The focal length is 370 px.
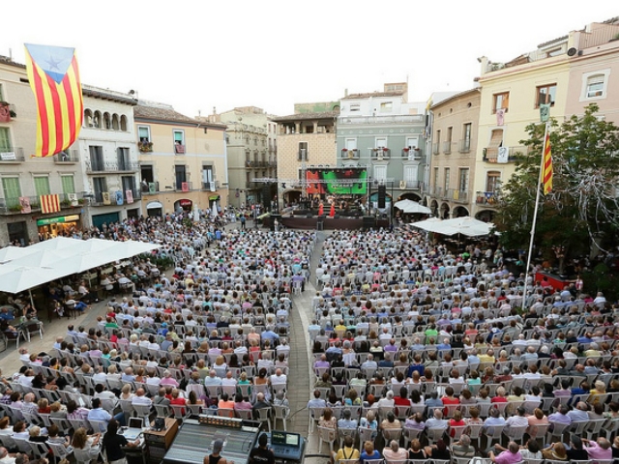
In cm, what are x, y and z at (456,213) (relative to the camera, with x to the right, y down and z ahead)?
(1100, -141, 2769)

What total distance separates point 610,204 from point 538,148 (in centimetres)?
310

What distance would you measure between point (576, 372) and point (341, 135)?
32127 mm

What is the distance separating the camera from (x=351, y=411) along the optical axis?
6.15 m

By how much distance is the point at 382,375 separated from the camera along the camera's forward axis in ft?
23.8

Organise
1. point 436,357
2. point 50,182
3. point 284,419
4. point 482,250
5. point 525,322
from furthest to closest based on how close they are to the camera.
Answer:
point 50,182, point 482,250, point 525,322, point 436,357, point 284,419

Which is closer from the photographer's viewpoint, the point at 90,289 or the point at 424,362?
the point at 424,362

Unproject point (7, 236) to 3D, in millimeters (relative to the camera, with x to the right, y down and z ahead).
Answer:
(-17353, 250, 21312)

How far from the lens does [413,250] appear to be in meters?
17.7

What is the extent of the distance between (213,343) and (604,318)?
9.92m

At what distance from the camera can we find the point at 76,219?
25.8m

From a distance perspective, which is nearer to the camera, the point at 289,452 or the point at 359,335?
the point at 289,452

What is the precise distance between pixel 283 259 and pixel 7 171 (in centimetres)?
1741

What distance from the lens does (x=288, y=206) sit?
1548 inches

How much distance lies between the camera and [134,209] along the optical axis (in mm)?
30609

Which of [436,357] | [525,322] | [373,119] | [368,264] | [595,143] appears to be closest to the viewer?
[436,357]

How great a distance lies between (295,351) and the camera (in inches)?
386

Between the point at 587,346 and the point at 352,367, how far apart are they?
16.6 feet

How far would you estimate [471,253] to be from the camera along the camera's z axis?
18.7 meters

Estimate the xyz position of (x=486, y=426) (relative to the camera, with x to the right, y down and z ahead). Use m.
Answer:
(2.74, 3.03, 5.77)

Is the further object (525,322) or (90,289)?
(90,289)

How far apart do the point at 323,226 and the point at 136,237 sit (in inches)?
537

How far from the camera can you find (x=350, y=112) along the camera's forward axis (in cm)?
3734
